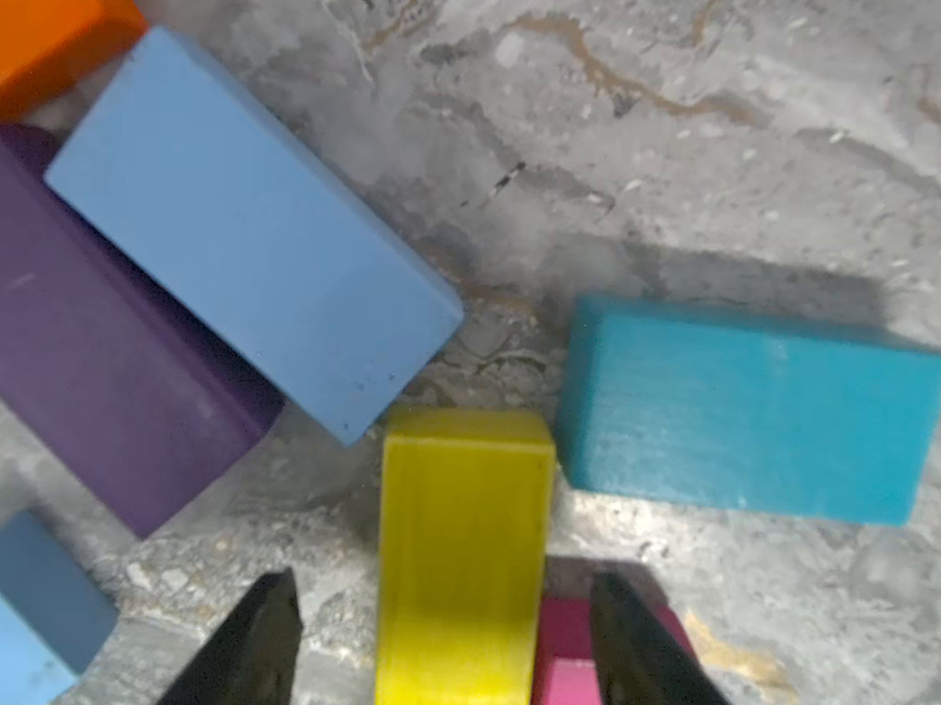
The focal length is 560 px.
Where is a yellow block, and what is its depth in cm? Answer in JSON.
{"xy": [468, 465], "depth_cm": 9.1}
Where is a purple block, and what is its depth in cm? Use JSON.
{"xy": [134, 392], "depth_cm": 8.8}
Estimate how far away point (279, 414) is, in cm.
9.7
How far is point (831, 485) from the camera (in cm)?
9.3
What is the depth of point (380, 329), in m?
0.086
